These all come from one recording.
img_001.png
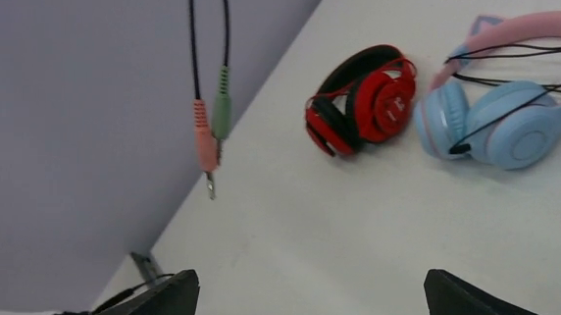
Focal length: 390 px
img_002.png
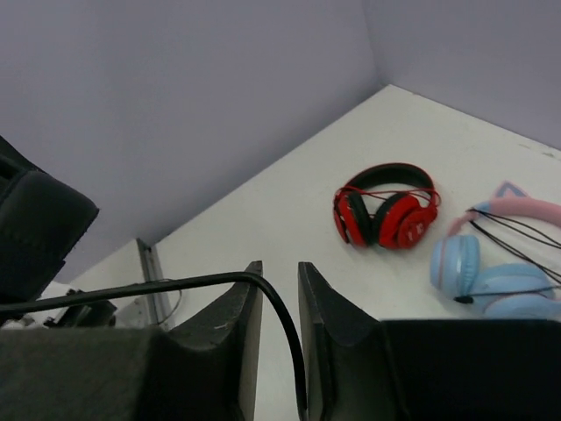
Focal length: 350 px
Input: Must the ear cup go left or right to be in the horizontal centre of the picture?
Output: left
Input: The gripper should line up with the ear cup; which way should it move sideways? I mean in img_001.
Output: right
